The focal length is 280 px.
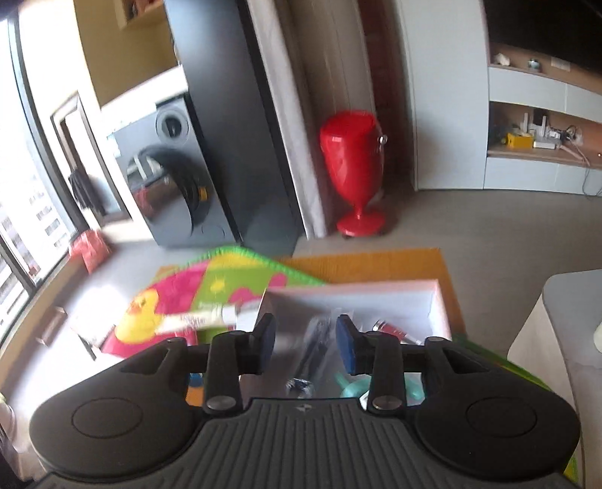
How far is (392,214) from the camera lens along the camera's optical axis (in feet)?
4.681

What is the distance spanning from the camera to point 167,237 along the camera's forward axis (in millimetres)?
1490

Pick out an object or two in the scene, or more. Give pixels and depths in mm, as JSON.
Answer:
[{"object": "dark cabinet", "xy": [230, 124], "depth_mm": 1052}, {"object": "red stool-shaped bin", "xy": [356, 166], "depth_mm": 1049}, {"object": "white tube", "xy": [211, 316], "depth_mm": 357}, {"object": "orange tabletop", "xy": [376, 263], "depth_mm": 422}]

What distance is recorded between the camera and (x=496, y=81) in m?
1.004

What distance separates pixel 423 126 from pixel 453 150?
0.221m

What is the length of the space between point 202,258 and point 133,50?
168.3 centimetres

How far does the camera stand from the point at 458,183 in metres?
1.461

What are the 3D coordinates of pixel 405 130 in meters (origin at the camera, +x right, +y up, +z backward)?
(0.587, 0.720, -1.453)

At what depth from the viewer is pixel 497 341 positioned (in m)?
0.789

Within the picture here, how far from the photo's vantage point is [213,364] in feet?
0.248

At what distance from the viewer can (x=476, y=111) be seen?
1.152 meters

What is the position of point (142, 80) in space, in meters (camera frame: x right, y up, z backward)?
(-1.001, 1.069, -1.265)

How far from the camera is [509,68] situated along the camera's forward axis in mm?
932

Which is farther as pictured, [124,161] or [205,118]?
[124,161]

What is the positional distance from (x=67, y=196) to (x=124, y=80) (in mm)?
980

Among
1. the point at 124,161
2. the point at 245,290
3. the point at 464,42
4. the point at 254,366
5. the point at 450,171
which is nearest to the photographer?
the point at 254,366

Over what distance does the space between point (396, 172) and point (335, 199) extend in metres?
0.617

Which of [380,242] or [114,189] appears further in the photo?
[114,189]
